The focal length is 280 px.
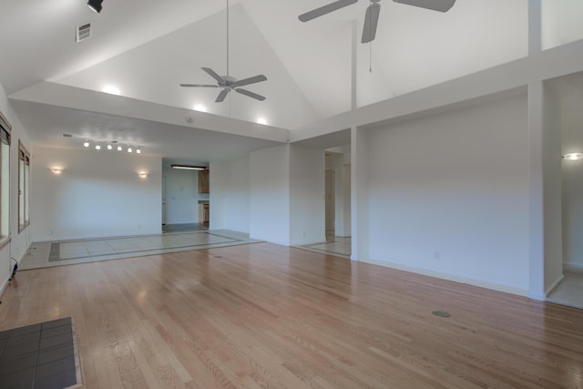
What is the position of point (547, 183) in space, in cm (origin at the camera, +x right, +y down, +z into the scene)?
(315, -13, 350)

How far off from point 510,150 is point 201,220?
41.0 feet

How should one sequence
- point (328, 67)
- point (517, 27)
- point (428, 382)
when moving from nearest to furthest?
1. point (428, 382)
2. point (517, 27)
3. point (328, 67)

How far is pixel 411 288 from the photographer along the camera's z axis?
3.88 m

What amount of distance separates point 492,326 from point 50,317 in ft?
14.4

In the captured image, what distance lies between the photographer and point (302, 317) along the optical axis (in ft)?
9.61

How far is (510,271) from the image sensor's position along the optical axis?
3.80 metres

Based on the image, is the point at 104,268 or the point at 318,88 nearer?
the point at 104,268

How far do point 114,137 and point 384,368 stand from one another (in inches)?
287

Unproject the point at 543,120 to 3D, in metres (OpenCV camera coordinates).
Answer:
(3.00, -0.88, 3.38)

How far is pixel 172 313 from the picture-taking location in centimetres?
301

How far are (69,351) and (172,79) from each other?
5.80m

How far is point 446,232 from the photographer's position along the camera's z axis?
4.47 metres

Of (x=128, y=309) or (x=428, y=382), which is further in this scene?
(x=128, y=309)

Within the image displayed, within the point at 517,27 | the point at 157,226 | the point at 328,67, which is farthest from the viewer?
the point at 157,226

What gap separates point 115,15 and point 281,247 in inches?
211

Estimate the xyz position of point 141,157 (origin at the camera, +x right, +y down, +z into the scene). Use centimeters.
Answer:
(-492, -123, 932)

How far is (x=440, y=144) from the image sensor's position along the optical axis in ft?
15.1

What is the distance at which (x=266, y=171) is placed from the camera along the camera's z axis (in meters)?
8.03

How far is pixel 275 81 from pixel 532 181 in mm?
6518

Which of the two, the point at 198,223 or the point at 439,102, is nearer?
the point at 439,102

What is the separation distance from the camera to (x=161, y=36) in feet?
20.5

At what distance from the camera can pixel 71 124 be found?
5480mm
